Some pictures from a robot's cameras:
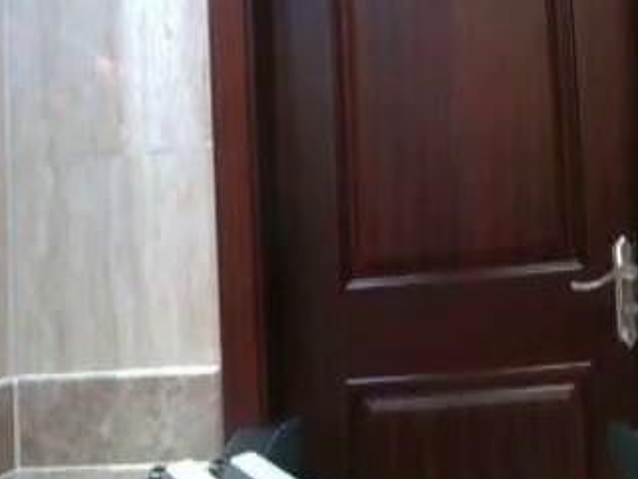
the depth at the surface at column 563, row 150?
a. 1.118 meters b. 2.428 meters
a
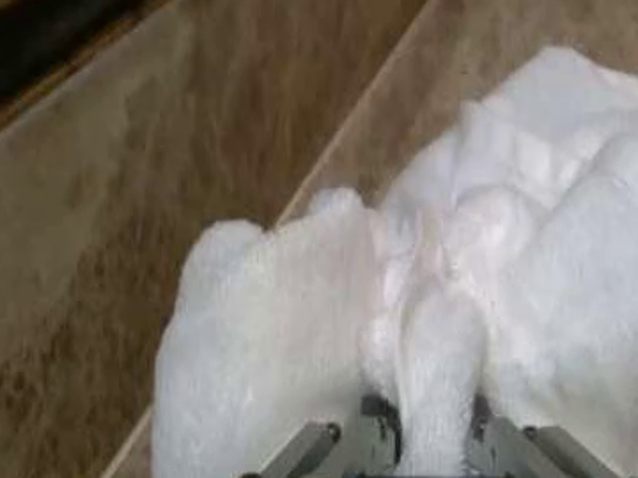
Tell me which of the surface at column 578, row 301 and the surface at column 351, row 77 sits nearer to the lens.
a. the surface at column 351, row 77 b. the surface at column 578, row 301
b
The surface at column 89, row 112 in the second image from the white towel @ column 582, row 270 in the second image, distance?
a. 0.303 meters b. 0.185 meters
b
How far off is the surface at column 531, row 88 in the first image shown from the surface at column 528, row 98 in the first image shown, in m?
0.015 meters
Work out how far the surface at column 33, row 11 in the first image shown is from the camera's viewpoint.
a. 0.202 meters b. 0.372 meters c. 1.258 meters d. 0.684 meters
c
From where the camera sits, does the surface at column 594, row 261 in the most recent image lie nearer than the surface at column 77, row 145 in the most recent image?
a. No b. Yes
b
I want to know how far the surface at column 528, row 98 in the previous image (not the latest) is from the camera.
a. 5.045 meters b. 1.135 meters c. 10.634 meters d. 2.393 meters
b
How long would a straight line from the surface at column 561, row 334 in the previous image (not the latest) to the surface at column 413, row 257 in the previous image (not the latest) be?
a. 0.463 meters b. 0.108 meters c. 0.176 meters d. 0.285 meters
d
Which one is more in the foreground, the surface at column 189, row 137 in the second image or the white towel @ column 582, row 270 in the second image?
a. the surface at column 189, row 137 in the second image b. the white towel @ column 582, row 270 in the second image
b
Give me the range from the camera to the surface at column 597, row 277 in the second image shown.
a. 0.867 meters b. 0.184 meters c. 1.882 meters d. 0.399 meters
b
